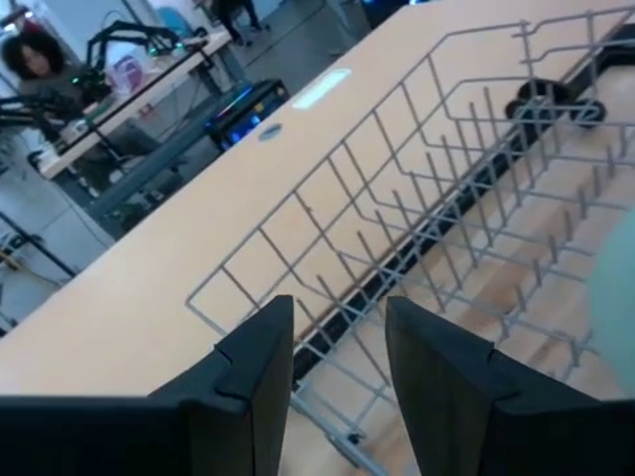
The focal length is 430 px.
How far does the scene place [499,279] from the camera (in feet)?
1.618

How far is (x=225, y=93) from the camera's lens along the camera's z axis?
8.154 ft

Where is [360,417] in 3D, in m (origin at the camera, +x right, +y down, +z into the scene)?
(0.044, 0.187, 0.447)

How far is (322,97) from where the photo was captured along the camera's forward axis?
3.757 feet

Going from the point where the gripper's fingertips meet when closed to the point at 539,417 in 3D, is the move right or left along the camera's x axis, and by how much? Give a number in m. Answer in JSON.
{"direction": "right", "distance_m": 0.020}

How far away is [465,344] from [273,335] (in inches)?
1.37

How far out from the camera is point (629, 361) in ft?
0.887

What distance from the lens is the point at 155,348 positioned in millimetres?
701

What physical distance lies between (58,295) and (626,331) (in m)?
1.138

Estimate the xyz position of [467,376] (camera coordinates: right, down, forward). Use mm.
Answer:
(23, 21, 66)

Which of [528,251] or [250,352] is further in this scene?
[528,251]

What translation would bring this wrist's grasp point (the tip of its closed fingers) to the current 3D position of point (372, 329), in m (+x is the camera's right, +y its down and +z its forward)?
(0.060, 0.091, 0.411)

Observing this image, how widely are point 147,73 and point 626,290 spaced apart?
2.434 metres

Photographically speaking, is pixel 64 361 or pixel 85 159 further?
pixel 85 159

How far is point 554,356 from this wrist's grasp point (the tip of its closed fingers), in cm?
38.1

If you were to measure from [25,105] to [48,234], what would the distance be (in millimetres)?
1756

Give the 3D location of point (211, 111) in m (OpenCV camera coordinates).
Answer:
(-0.590, -0.697, 2.348)

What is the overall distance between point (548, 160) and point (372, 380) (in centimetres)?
37.2

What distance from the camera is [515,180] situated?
0.558 m

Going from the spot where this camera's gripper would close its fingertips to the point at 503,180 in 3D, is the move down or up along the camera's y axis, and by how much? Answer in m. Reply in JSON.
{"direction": "up", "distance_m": 0.099}

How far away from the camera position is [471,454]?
64mm

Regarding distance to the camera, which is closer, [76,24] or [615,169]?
[615,169]

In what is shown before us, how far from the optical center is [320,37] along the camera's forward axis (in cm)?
412.5

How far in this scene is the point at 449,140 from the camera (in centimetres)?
72.0

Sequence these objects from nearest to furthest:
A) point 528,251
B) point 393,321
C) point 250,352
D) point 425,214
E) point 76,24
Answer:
1. point 250,352
2. point 393,321
3. point 528,251
4. point 425,214
5. point 76,24

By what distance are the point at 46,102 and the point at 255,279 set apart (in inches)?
85.27

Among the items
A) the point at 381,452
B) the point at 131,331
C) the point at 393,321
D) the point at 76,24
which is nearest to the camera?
the point at 393,321
